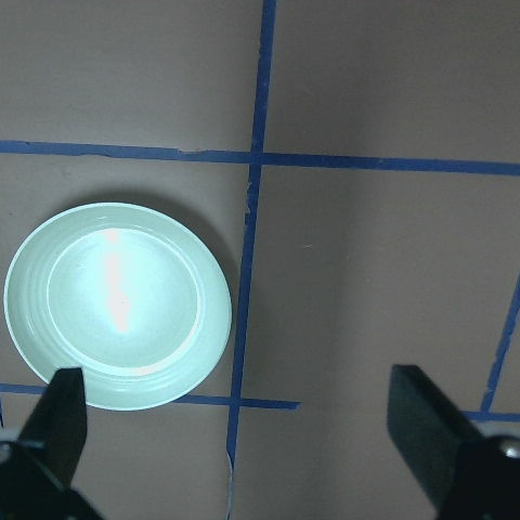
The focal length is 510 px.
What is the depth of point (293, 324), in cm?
46.0
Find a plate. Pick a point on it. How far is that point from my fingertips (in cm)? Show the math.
Where the fingertips would meet: pixel (235, 381), depth ≈ 15.9 cm
Plate: pixel (117, 293), depth ≈ 45.0 cm
Ahead = object depth - fingertip depth = 45.0 - 15.9 = 29.1 cm
Right of the fingertips ≈ -8.4 cm
Down from the fingertips ≈ -0.8 cm
Total distance = sqrt(ahead^2 + right^2 + down^2) = sqrt(29.1^2 + (-8.4)^2 + (-0.8)^2) = 30.3 cm
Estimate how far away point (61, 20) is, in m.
0.383
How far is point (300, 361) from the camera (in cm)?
47.2
